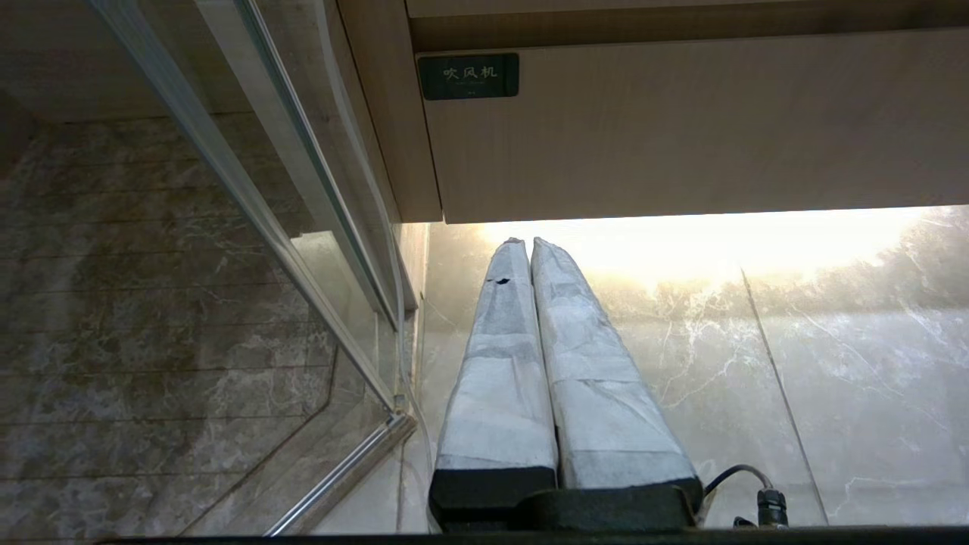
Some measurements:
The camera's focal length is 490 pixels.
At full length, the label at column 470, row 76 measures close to ninety-four millimetres.
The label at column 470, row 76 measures forty-two millimetres across.
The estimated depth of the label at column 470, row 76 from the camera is four hundred sixty-one millimetres.
